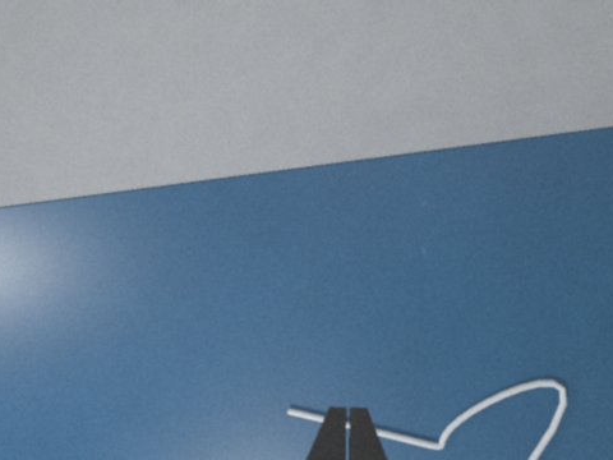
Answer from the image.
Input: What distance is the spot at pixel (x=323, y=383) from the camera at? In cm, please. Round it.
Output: 27
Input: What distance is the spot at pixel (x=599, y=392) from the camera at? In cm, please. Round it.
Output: 24
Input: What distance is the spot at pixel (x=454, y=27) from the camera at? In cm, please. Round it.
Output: 98
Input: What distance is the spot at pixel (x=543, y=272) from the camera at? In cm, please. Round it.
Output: 25
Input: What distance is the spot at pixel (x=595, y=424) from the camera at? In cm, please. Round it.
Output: 24
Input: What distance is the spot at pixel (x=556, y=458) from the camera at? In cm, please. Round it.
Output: 24
